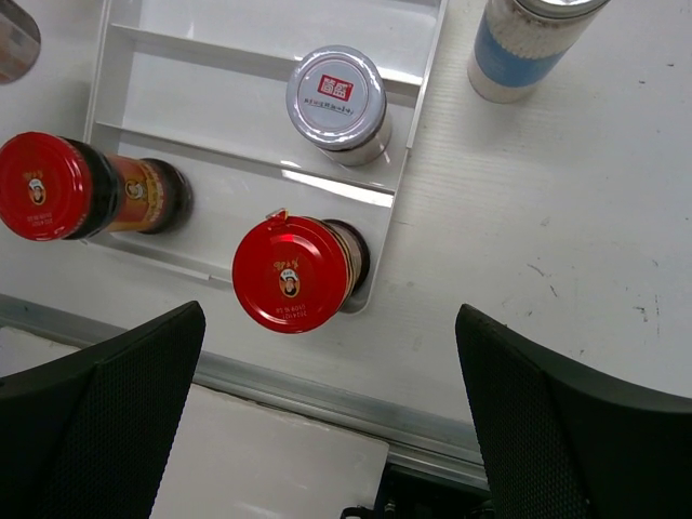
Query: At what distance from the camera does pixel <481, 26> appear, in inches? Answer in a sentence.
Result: In camera coordinates, pixel <481, 26> has a depth of 10.4 in.
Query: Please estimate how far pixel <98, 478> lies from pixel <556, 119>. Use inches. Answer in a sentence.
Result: The distance from pixel <98, 478> to pixel <556, 119> is 14.3 in.
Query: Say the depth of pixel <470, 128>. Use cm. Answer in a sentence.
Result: The z-distance from the camera to pixel <470, 128> is 34.2 cm.
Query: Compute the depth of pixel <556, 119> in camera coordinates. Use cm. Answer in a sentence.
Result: The camera sees pixel <556, 119> at a depth of 33.0 cm.
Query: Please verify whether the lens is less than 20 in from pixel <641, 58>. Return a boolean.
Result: True
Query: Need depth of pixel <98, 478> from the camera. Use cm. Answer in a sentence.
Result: The range from the camera to pixel <98, 478> is 8.7 cm.
